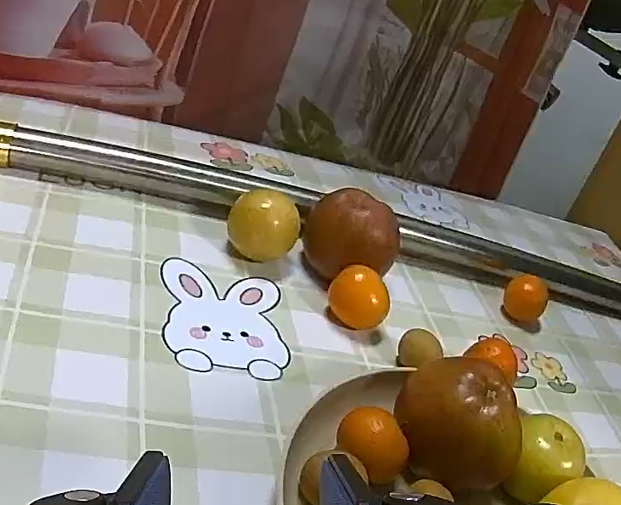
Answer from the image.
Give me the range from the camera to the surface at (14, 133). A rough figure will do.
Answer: 37cm from the camera.
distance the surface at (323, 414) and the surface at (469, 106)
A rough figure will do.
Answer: approx 64cm
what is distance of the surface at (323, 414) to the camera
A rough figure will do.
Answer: Roughly 27cm from the viewpoint.
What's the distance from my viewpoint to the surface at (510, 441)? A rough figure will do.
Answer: Maybe 26cm.
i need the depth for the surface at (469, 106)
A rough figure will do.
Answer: 81cm.
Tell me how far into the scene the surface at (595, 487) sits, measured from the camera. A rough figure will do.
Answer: The surface at (595, 487) sits about 25cm away.
